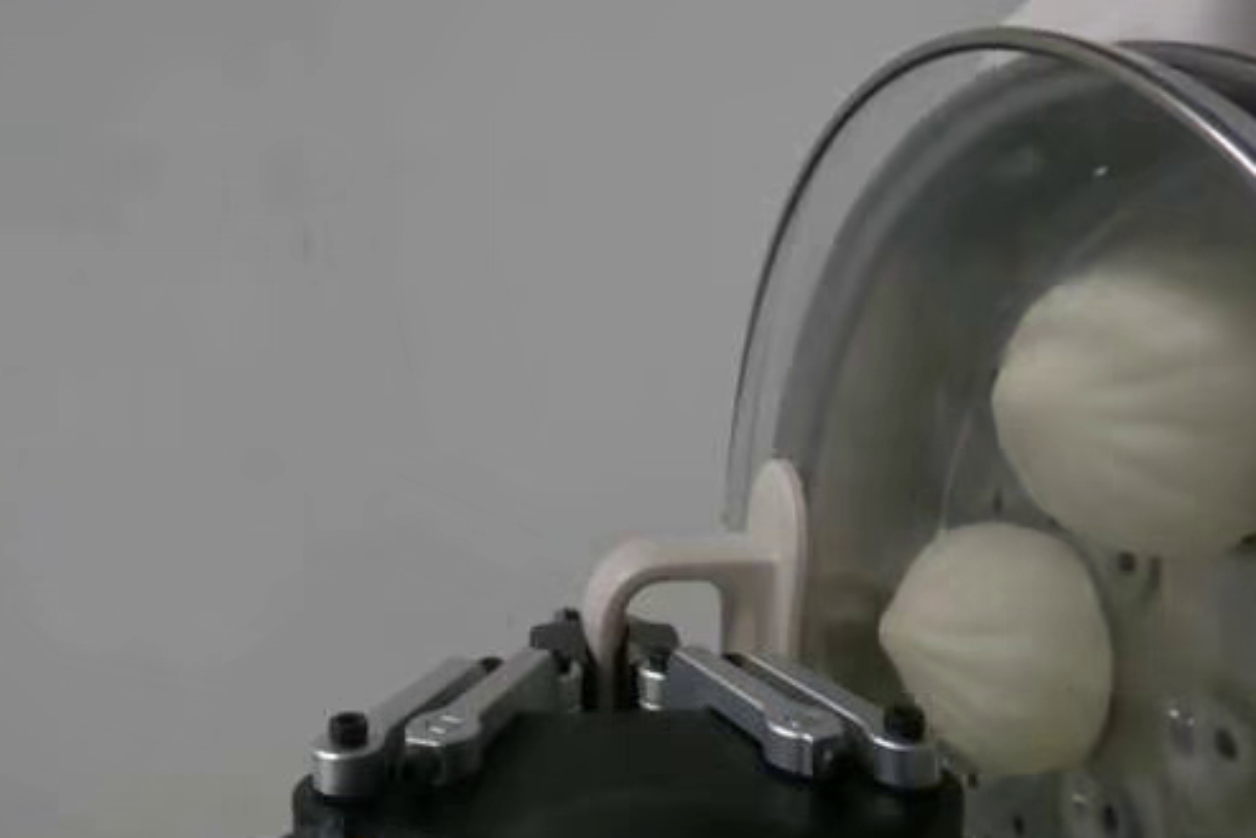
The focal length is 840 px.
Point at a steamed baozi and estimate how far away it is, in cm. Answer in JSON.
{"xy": [997, 648], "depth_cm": 23.7}
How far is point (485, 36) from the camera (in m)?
0.497
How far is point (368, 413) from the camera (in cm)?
50.8
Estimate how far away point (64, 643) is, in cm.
50.6
